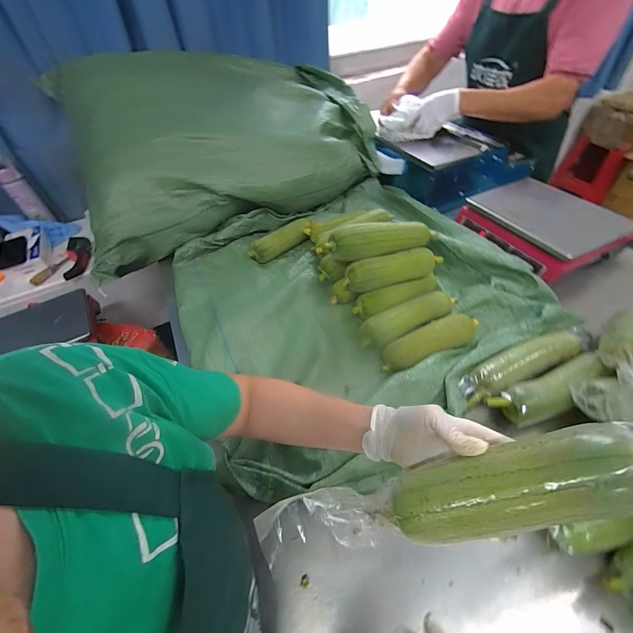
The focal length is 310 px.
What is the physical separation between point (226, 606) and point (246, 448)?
25.9 centimetres

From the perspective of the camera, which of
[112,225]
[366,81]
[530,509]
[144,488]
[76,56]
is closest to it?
[144,488]

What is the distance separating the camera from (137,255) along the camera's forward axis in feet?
2.744

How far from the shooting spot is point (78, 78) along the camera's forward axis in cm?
92.0

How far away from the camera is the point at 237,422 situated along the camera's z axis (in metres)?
0.393

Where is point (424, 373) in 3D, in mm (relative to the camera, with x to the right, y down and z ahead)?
(191, 102, 552)

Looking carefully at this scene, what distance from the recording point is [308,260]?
0.829m

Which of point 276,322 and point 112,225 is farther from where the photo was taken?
point 112,225

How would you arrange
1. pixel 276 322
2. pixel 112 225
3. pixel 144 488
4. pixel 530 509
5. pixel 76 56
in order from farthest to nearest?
1. pixel 76 56
2. pixel 112 225
3. pixel 276 322
4. pixel 530 509
5. pixel 144 488

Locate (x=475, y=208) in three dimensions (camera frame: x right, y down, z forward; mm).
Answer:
(410, -280, 806)

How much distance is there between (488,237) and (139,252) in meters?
0.908

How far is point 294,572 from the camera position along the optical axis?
41.7cm

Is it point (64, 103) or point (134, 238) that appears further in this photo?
point (64, 103)

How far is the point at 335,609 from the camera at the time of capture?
0.393m

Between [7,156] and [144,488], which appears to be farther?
[7,156]

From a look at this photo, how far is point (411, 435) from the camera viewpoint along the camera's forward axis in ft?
1.036

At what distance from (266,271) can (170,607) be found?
0.694 m

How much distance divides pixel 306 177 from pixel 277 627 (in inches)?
35.78

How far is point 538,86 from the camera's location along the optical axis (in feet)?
2.706

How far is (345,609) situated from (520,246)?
0.766m

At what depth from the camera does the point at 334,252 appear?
0.657 meters

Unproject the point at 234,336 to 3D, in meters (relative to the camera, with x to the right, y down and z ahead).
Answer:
(-0.175, 0.043, 0.664)

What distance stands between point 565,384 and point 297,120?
874 mm
